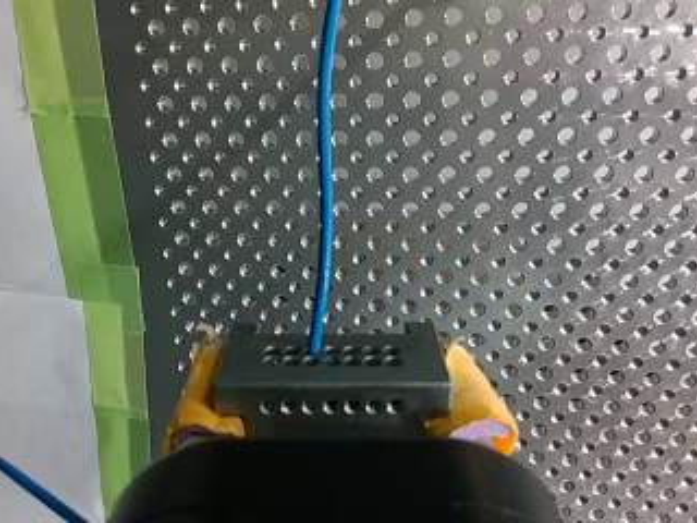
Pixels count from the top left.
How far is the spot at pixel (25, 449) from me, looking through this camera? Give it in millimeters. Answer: ~485 millimeters
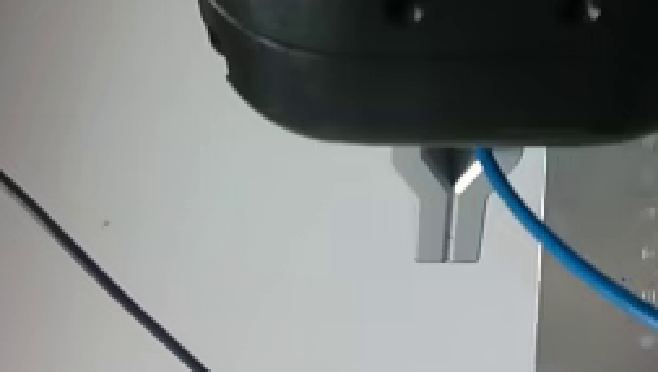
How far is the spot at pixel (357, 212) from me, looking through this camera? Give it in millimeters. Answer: ~433 millimeters
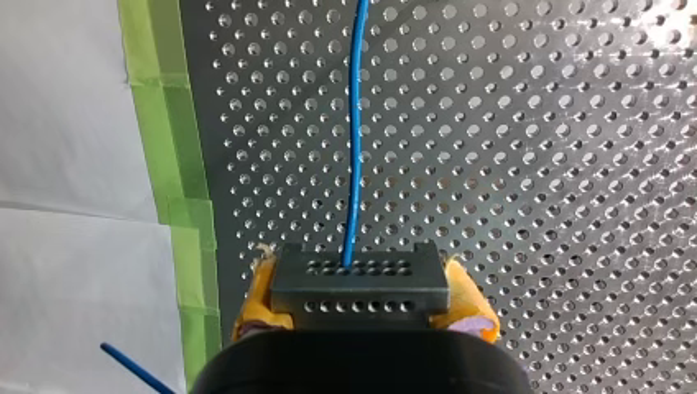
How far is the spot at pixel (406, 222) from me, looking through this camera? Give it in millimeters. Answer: ~393 millimeters
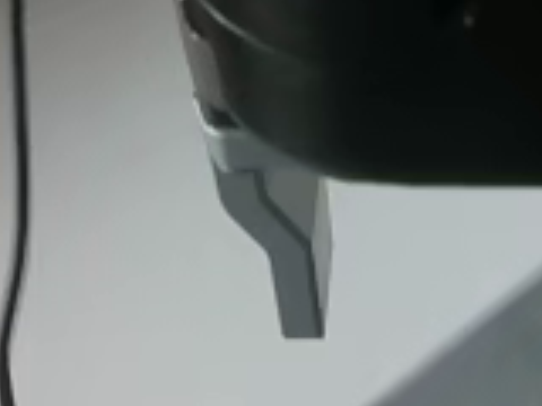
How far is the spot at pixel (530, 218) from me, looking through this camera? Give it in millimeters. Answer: ~437 millimeters
